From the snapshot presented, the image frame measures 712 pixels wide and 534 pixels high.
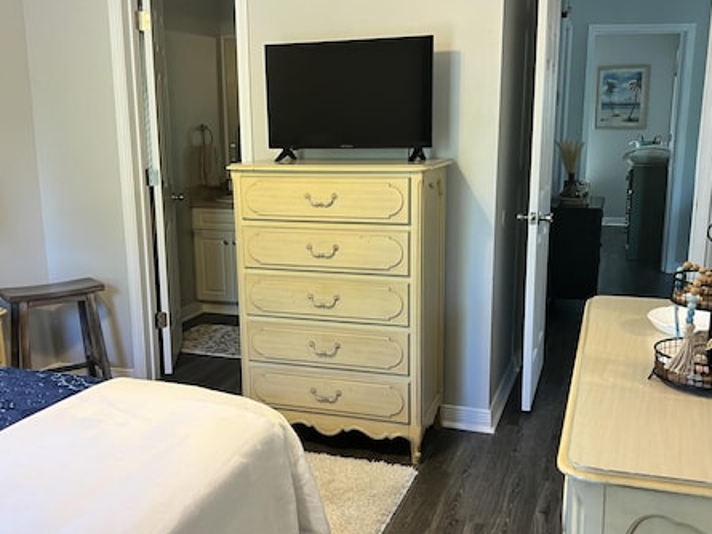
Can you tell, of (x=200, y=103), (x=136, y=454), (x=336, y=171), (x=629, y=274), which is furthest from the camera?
(x=629, y=274)

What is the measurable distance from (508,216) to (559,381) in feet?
3.37

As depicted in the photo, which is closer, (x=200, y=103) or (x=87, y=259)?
(x=87, y=259)

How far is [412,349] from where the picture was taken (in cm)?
306

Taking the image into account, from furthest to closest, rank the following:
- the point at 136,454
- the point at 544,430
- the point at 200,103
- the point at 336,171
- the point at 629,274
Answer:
1. the point at 629,274
2. the point at 200,103
3. the point at 544,430
4. the point at 336,171
5. the point at 136,454

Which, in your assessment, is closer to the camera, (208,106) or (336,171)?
(336,171)

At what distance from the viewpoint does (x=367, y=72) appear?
3209 millimetres

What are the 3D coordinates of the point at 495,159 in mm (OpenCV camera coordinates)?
(612, -474, 3304)

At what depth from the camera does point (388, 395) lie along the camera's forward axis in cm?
314

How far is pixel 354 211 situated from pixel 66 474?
1.74 m

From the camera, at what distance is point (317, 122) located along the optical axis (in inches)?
131

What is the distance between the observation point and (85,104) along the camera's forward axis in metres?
3.92

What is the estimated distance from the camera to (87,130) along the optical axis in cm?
395

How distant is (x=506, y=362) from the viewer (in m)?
3.99

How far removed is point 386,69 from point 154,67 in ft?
4.74

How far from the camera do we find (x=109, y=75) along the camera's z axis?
3856 mm

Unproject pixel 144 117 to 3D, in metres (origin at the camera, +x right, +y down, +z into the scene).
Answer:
(-1.12, -0.79, 3.95)

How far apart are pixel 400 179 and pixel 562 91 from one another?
11.3ft

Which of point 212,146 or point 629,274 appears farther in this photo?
point 629,274

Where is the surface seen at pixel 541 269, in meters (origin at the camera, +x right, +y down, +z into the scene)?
(0.94, 0.01, 3.78)

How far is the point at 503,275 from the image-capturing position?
374 centimetres

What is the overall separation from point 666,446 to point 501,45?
2.25 meters

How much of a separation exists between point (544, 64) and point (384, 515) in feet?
6.60
